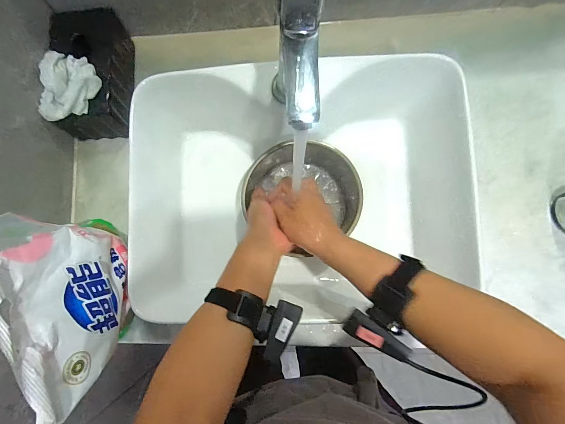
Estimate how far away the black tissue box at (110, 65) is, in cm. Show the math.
Edges: (90, 8), (96, 139)
Physical size ≈ 24.0 cm
Apparent size = sqrt((96 - 90)^2 + (139 - 8)^2) = 131 px
Focal length ≈ 320 px
Distance = focal length * physical size / apparent size = 320 * 24.0 / 131 = 58.6 cm
